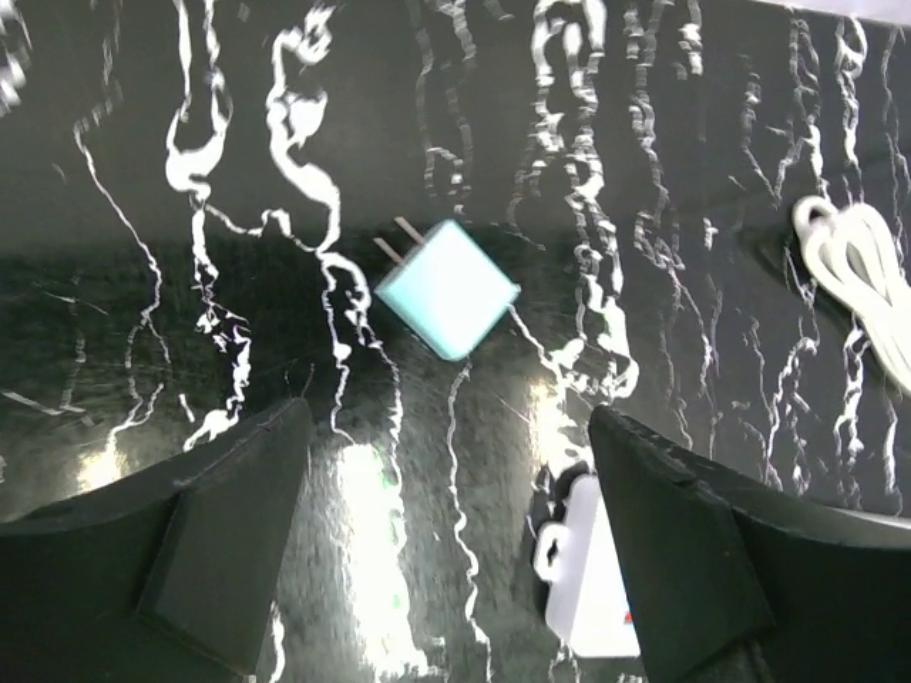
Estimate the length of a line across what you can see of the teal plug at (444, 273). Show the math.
Physical size ≈ 4.3 cm
Edge pixels: (401, 319), (475, 242)
Apparent size = √((475 - 401)² + (319 - 242)²) = 107 px
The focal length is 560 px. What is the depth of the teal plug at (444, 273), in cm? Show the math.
Depth = focal length · physical size / apparent size = 560 · 4.3 / 107 = 22.5 cm
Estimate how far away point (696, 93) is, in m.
0.303
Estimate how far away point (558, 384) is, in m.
0.277
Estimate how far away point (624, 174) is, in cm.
28.7
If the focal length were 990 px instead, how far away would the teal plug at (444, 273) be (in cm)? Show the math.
Depth = focal length · physical size / apparent size = 990 · 4.3 / 107 = 39.8 cm
